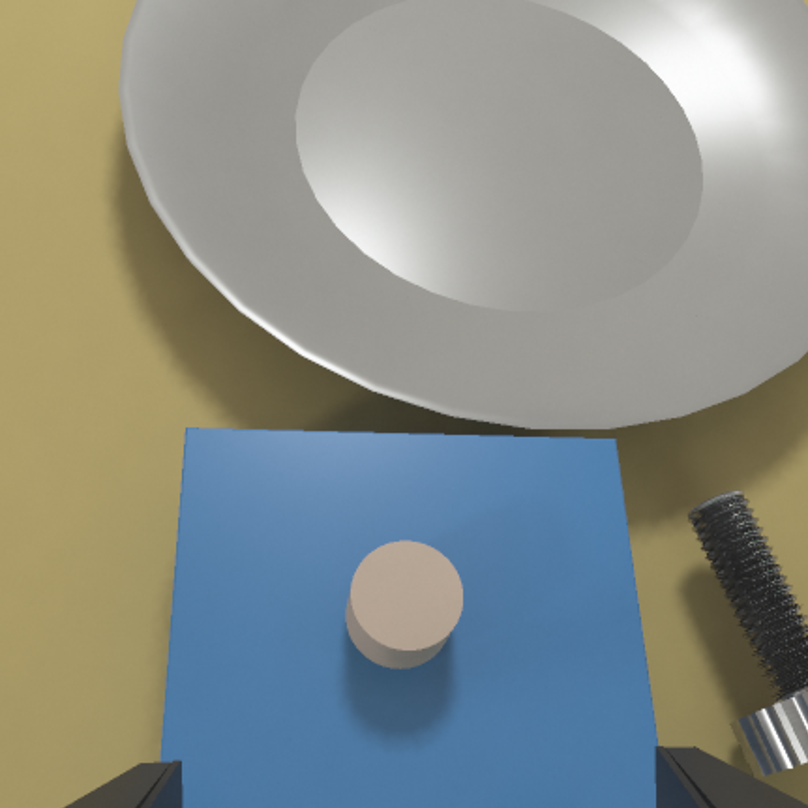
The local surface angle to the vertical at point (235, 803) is 90°.
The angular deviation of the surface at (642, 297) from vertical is 71°.
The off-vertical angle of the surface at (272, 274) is 62°.
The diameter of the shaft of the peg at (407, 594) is 0.022m.
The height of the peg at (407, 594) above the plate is 0.015m.
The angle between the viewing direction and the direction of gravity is 29°.
